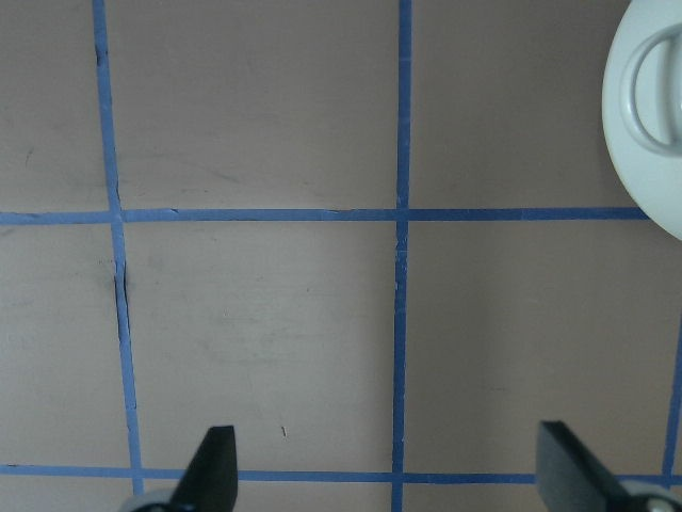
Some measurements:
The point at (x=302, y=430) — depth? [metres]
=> 0.441 m.
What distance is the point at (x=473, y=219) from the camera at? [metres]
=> 0.403 m.
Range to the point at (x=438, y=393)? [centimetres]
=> 43.1 cm.
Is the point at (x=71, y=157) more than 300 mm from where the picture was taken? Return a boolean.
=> True
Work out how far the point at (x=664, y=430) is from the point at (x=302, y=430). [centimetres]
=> 31.8 cm.
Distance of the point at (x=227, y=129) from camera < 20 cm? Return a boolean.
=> False
